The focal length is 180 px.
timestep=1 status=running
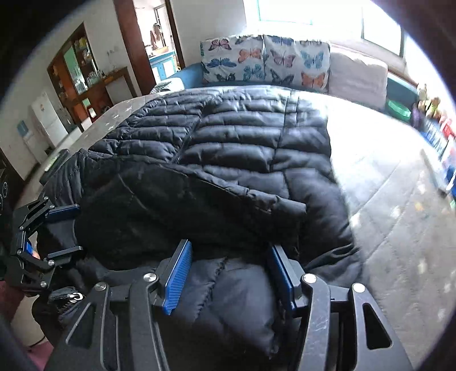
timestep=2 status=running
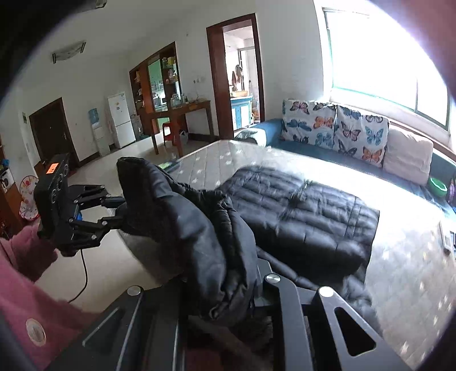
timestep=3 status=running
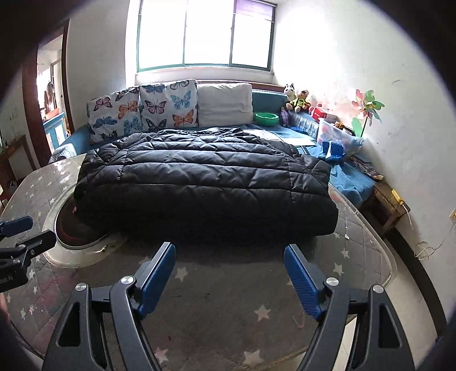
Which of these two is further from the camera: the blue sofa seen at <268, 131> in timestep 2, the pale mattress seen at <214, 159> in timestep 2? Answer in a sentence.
Between the blue sofa seen at <268, 131> in timestep 2 and the pale mattress seen at <214, 159> in timestep 2, the more distant from the lens is the blue sofa.

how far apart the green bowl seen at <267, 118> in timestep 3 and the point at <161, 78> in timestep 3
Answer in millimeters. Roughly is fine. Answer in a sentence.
The straight-line distance between the green bowl seen at <267, 118> in timestep 3 and the point at <161, 78> in timestep 3 is 1576 millimeters.

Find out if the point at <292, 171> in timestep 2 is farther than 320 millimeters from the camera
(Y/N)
Y

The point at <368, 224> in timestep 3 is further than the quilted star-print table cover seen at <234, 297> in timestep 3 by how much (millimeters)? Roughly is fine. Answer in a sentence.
The point at <368, 224> in timestep 3 is more remote from the camera than the quilted star-print table cover seen at <234, 297> in timestep 3 by 102 millimeters.

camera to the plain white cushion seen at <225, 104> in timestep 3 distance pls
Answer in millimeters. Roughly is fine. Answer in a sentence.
As far as I can tell, the plain white cushion seen at <225, 104> in timestep 3 is 1632 millimeters from the camera.

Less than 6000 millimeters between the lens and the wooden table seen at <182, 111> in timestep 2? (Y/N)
Y

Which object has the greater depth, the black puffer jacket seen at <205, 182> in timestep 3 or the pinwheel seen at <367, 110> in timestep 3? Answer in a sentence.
Of the two, the black puffer jacket seen at <205, 182> in timestep 3 and the pinwheel seen at <367, 110> in timestep 3, the farther is the pinwheel.

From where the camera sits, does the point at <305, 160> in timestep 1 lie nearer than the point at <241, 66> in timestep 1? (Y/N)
Y

